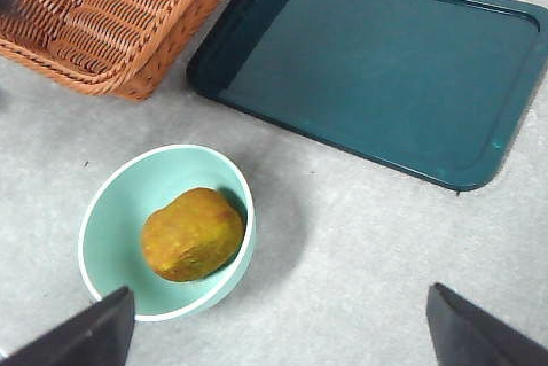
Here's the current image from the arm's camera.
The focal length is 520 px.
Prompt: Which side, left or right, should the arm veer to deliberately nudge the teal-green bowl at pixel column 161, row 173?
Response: left

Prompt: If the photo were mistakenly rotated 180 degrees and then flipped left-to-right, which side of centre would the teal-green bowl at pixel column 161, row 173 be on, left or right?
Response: left

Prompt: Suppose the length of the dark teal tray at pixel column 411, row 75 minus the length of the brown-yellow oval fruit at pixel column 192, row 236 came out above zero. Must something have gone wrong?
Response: no

